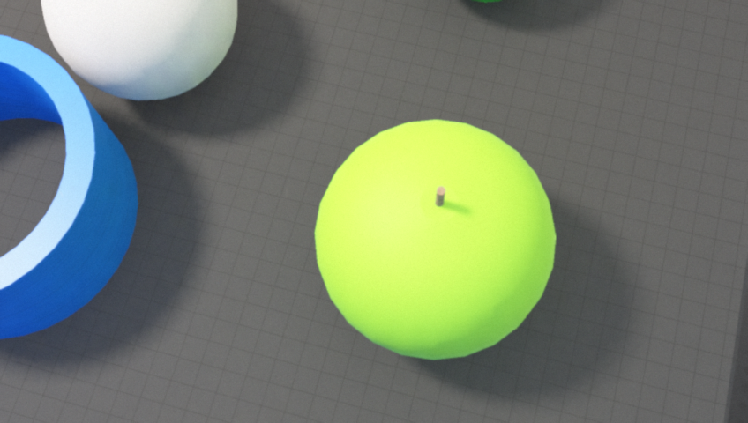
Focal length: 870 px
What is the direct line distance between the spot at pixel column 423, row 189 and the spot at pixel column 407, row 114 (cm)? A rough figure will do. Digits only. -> 9
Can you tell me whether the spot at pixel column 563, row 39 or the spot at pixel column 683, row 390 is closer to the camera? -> spot at pixel column 683, row 390
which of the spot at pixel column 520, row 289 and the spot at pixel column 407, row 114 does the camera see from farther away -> spot at pixel column 407, row 114
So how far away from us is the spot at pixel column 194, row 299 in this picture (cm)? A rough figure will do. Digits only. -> 31
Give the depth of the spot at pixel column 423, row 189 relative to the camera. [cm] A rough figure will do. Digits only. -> 24
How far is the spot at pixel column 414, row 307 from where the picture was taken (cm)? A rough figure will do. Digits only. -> 24
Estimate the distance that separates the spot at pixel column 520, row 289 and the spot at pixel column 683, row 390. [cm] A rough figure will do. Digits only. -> 8
